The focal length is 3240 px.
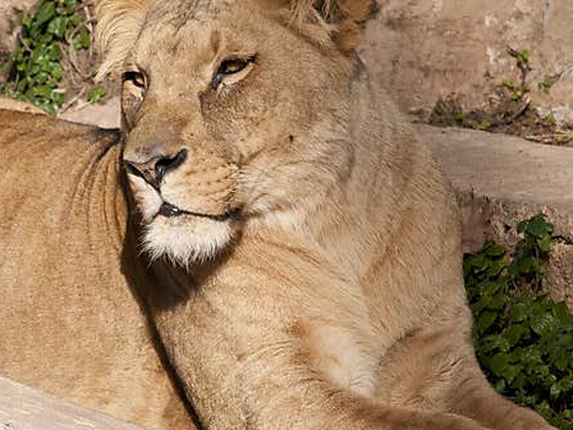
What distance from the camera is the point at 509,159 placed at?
13.3 m

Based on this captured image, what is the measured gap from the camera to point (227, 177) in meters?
9.40

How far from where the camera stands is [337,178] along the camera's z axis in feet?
32.8

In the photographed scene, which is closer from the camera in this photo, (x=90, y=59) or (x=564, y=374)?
(x=564, y=374)

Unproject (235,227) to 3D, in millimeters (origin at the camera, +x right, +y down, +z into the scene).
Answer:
(-151, 36, 9711)

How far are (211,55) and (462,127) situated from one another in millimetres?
5334

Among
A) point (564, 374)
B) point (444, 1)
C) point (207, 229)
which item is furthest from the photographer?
point (444, 1)

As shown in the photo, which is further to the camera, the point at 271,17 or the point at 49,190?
the point at 49,190

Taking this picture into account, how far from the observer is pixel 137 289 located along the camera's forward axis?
11317 millimetres

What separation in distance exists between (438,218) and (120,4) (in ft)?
4.14

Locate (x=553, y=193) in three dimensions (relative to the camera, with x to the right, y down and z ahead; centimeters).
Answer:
(100, -8, 1222)

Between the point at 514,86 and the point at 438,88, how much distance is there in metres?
0.40

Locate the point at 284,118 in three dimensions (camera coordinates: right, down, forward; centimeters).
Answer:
(-1, -29, 967)

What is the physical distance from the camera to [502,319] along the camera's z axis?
1209 centimetres

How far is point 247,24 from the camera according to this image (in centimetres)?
976

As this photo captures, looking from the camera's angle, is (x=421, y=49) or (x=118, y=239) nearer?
(x=118, y=239)

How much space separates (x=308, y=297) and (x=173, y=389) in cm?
127

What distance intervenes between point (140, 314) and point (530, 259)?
1484 mm

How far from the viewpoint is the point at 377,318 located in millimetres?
10340

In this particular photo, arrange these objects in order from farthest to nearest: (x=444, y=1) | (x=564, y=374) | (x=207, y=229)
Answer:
(x=444, y=1), (x=564, y=374), (x=207, y=229)

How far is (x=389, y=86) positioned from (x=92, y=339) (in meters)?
4.10

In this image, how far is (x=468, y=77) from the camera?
1522 centimetres

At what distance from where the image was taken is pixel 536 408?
37.6 ft
